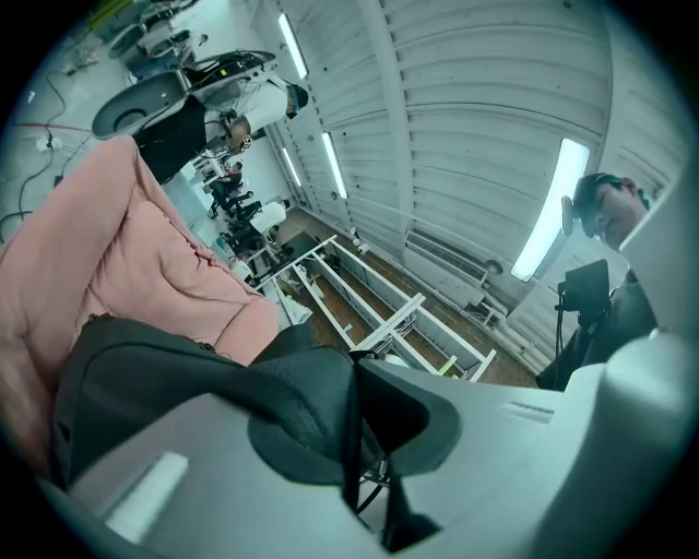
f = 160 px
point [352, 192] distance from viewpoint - 3.41 m
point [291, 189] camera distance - 5.47 m
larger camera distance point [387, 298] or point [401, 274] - point [401, 274]
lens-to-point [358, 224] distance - 4.08 m
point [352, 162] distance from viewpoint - 2.74 m
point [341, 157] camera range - 2.89 m
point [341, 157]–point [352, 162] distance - 0.35 m
